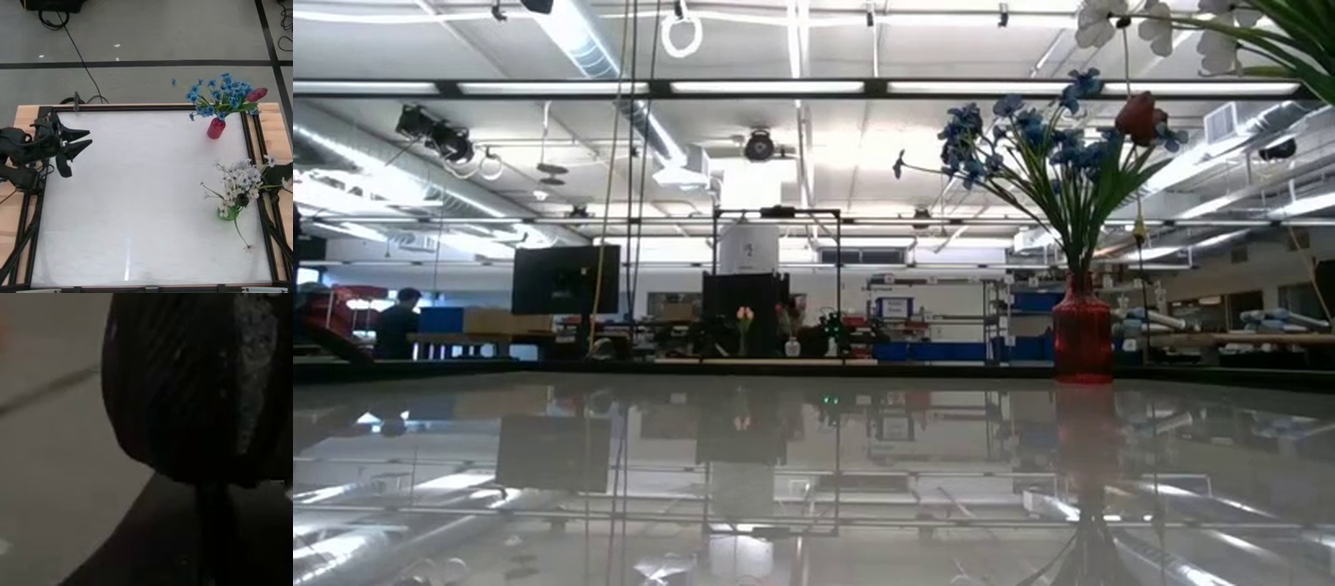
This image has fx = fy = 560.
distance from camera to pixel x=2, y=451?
8.2 feet.
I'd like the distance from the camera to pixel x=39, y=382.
10.0 feet.
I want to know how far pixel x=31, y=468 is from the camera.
7.8 feet.
